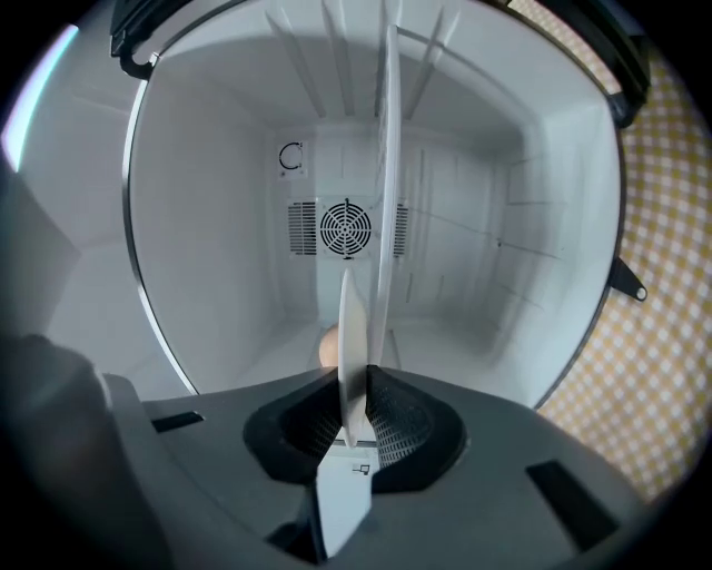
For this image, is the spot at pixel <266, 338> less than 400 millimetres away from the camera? yes
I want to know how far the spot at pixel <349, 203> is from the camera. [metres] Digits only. 0.248
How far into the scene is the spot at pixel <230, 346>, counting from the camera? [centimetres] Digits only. 18.3
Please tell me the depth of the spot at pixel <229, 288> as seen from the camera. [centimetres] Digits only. 18.6
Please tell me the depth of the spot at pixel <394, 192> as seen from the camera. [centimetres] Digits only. 9.7
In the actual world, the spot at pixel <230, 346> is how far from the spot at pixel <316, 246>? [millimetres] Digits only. 199
